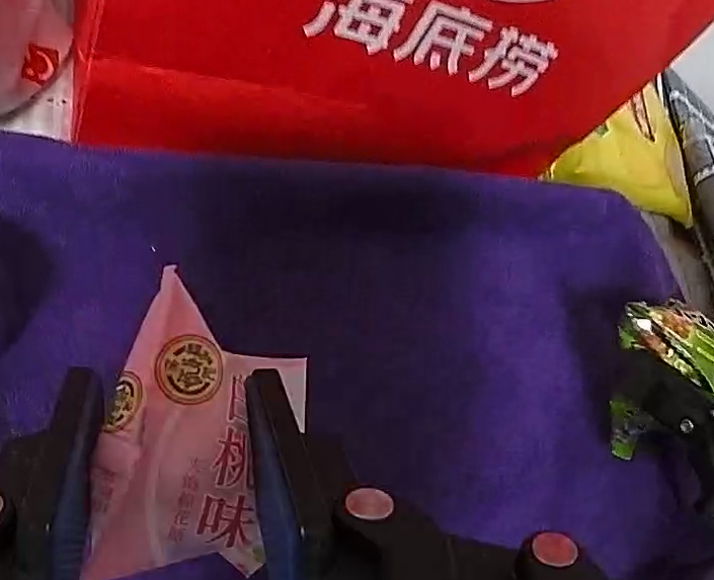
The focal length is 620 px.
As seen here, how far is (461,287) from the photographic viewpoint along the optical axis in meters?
0.271

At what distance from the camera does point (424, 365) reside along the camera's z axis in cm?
24.5

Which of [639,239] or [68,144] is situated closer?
[68,144]

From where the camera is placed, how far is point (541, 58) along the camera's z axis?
216mm

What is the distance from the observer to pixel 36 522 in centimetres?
6.6

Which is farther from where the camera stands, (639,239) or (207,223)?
(639,239)

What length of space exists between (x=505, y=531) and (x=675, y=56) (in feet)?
0.665

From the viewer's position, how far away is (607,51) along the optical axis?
8.63 inches

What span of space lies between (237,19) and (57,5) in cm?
11.2

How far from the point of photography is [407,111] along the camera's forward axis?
0.230 m

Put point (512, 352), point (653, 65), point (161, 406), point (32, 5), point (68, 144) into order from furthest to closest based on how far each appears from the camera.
1. point (512, 352)
2. point (653, 65)
3. point (32, 5)
4. point (68, 144)
5. point (161, 406)

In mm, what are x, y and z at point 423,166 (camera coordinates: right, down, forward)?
(28, -48, 244)

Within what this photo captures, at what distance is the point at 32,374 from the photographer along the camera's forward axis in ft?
0.554

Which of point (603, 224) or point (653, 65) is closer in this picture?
point (653, 65)

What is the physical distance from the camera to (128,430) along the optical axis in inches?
3.80

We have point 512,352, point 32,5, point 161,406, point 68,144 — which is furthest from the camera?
point 512,352

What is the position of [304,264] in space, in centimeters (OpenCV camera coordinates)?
(-2.0, -0.9, 23.4)

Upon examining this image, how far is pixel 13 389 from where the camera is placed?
16.2cm

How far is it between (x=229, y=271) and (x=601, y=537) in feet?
0.674

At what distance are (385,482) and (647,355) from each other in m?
0.106

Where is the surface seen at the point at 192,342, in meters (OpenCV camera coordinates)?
(-0.029, 0.010, 0.108)

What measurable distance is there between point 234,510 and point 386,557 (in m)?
0.040

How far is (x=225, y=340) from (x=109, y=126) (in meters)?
0.086
